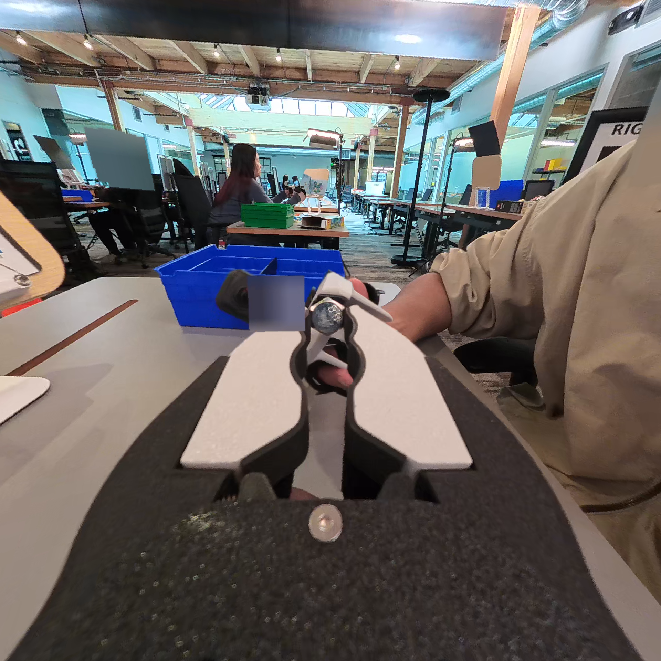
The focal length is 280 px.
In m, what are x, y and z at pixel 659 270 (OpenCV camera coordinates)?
(0.302, -0.055, 0.255)

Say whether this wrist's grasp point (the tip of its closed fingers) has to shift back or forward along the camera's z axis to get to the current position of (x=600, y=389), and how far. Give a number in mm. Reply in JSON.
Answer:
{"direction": "forward", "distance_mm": 160}

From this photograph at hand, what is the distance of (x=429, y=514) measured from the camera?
0.050 m

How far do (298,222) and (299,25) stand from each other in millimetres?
2884

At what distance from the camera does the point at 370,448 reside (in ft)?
0.224

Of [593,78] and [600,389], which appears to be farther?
[593,78]

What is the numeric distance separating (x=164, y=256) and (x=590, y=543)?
14.526 ft

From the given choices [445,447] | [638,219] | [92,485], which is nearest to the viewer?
[445,447]

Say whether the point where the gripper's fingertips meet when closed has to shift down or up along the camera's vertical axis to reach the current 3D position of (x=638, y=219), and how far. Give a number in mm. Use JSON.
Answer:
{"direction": "up", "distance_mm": 99}

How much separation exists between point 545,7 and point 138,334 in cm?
467.1

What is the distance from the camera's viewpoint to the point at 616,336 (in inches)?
11.42

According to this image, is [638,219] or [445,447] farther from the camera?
[638,219]

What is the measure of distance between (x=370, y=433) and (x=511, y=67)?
4584 mm

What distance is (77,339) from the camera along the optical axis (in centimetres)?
42.8

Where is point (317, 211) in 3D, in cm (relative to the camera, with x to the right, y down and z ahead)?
(-12.4, -114.8, 266.8)

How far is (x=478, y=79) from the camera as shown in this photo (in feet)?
14.304

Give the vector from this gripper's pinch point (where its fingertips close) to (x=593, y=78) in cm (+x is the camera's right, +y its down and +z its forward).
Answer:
(319.8, -305.8, 322.9)

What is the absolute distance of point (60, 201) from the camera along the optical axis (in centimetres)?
215.0

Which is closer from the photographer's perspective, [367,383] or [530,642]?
[530,642]

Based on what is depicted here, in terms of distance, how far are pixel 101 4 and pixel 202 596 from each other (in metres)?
5.265

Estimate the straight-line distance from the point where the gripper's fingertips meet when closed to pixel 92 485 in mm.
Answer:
248

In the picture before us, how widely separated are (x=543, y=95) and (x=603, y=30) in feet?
2.838

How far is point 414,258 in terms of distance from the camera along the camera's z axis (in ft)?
13.052

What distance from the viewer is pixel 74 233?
91.71 inches

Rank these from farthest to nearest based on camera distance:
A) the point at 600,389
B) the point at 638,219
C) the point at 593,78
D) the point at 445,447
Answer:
1. the point at 593,78
2. the point at 600,389
3. the point at 638,219
4. the point at 445,447

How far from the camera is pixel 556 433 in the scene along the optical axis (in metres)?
0.388

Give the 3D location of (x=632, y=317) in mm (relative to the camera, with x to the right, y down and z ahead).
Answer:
(301, -12, 276)
